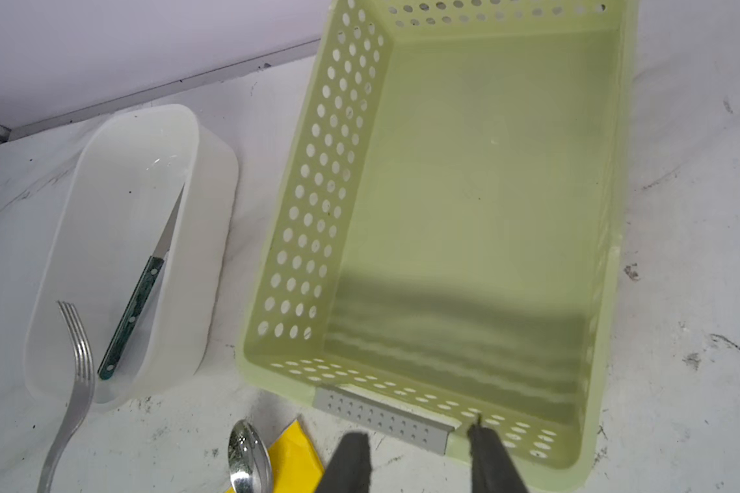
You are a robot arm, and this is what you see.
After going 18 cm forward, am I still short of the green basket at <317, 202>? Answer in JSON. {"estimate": true}
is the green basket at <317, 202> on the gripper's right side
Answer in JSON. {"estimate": false}
